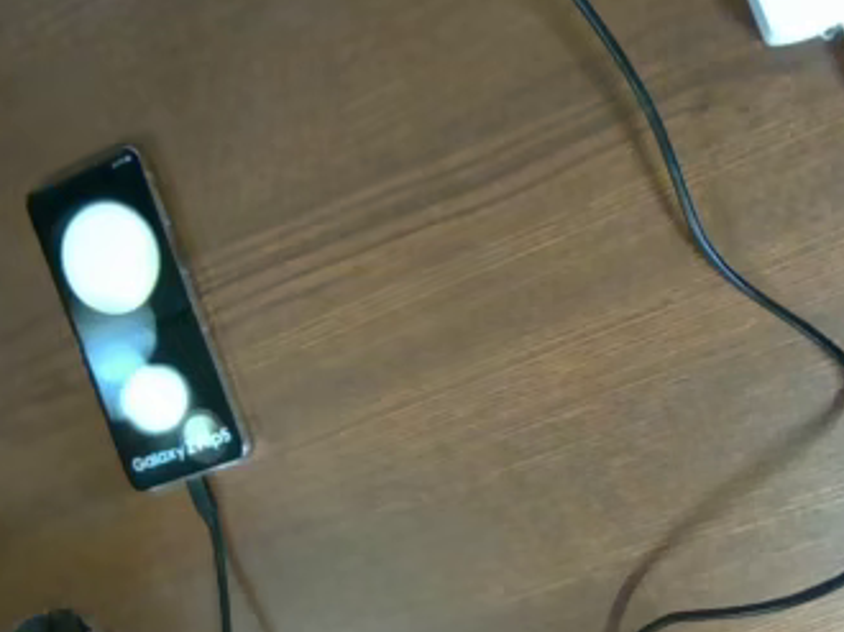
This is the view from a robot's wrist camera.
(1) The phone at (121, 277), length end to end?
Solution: 167 mm.
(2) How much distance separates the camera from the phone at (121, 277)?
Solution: 421 mm.
